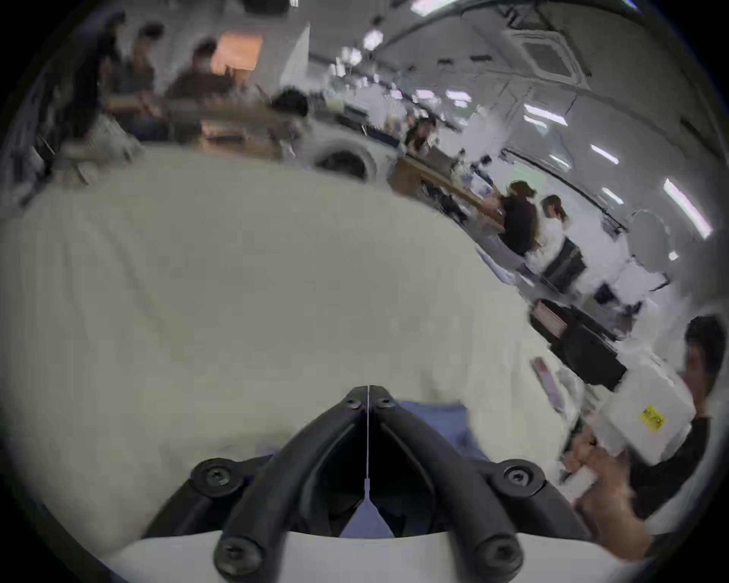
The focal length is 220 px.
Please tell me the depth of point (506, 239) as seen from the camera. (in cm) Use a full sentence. Point (506, 239) sits 135.1 cm from the camera.
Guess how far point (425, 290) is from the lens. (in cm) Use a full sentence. The camera is separated from point (425, 290) by 44.0 cm.
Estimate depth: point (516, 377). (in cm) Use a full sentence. From the viewpoint of this photo, point (516, 377) is 36.2 cm away.
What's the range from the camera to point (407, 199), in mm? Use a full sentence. Point (407, 199) appears at a camera distance of 992 mm.
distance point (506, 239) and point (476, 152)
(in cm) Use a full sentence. The estimated distance from point (476, 152) to point (506, 239) is 553.4 cm.
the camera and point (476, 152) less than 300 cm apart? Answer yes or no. no
